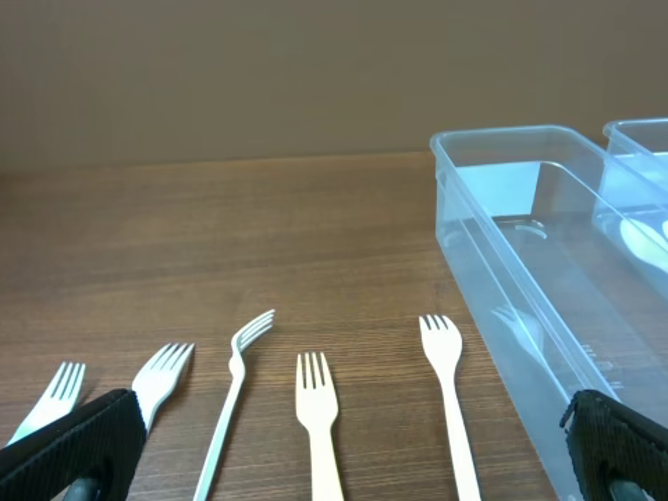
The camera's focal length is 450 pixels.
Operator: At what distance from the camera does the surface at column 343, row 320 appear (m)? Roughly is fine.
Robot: 0.35 meters.
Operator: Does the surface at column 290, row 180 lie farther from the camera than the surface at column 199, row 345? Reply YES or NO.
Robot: YES.
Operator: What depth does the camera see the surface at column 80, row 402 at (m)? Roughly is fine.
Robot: 0.31 meters.
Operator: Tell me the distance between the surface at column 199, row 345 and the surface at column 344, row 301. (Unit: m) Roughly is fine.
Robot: 0.12 meters.
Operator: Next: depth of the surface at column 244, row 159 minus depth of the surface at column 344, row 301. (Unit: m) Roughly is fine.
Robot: 0.25 meters.
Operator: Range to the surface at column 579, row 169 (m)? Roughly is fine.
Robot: 0.39 meters.
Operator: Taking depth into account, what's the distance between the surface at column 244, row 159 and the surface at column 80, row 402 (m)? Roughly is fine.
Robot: 0.39 meters.
